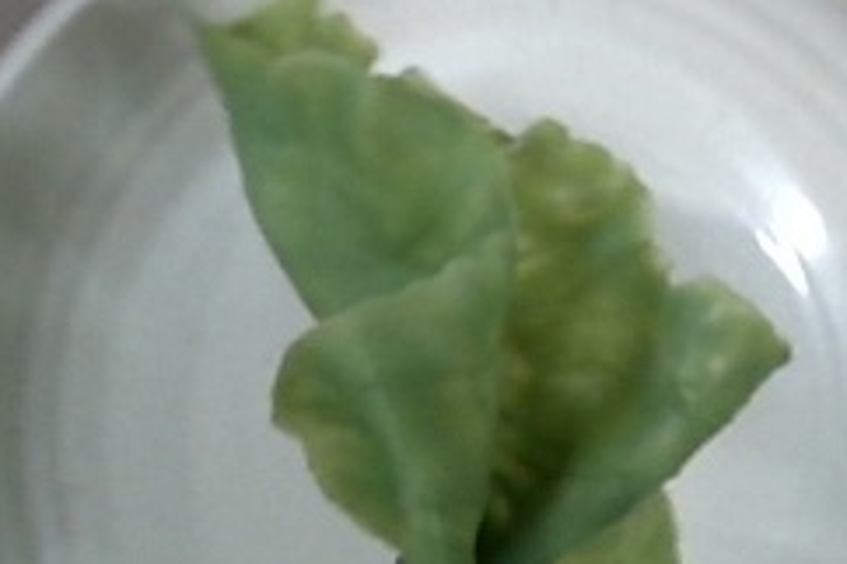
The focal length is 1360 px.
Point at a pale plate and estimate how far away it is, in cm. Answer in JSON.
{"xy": [99, 534], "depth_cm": 22.9}
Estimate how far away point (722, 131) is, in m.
0.228
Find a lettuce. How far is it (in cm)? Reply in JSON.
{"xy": [502, 376], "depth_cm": 14.1}
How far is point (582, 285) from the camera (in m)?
0.144
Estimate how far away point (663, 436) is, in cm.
13.8
